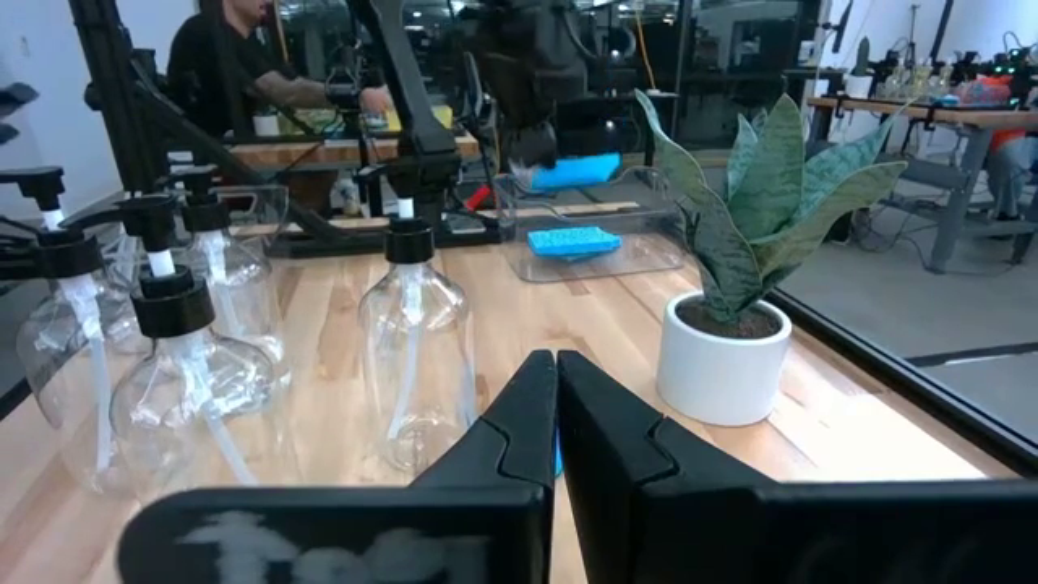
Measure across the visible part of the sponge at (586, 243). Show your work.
Real span ≈ 12.3 cm
Endpoints: (529, 243), (620, 243)
Span in pixels = 620 - 529 = 91 px
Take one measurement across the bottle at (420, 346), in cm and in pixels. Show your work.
Real span ≈ 7.1 cm
Endpoints: (364, 352), (472, 341)
Span in pixels = √((472 - 364)² + (352 - 341)²) = 109 px
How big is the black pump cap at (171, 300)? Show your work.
Real span ≈ 2.6 cm
Endpoints: (165, 276), (180, 334)
Span in pixels = √((180 - 165)² + (334 - 276)²) = 60 px
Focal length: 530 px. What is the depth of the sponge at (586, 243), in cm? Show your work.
Depth = focal length · real span / span in pixels = 530 · 12.3 / 91 = 71.6 cm
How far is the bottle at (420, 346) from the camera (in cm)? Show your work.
Depth = focal length · real span / span in pixels = 530 · 7.1 / 109 = 34.5 cm
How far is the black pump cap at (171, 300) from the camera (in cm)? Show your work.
Depth = focal length · real span / span in pixels = 530 · 2.6 / 60 = 23.0 cm
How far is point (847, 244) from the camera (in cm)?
324.8
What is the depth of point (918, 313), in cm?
238.9
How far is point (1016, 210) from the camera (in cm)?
291.1
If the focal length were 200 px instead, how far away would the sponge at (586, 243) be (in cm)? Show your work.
Depth = focal length · real span / span in pixels = 200 · 12.3 / 91 = 27.0 cm
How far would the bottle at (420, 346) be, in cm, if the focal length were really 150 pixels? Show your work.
Depth = focal length · real span / span in pixels = 150 · 7.1 / 109 = 9.8 cm
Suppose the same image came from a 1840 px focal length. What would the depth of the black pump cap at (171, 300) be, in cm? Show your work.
Depth = focal length · real span / span in pixels = 1840 · 2.6 / 60 = 79.7 cm
